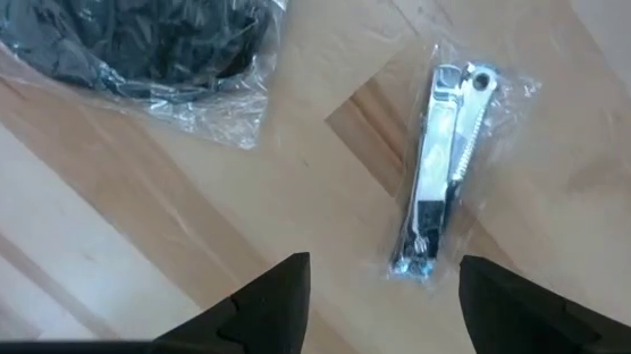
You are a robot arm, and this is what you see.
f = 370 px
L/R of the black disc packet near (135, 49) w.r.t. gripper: left
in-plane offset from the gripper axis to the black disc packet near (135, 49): 0.08 m left; 0.06 m up
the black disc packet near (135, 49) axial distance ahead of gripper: 0.03 m
